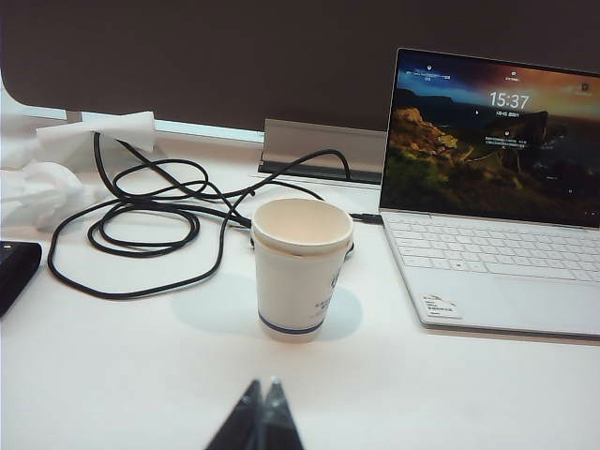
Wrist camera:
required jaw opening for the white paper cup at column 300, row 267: 6 cm
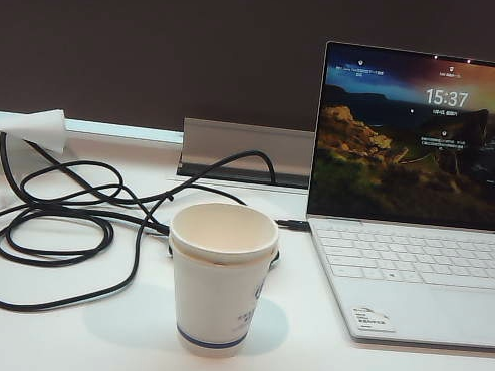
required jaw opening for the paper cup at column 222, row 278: 6 cm
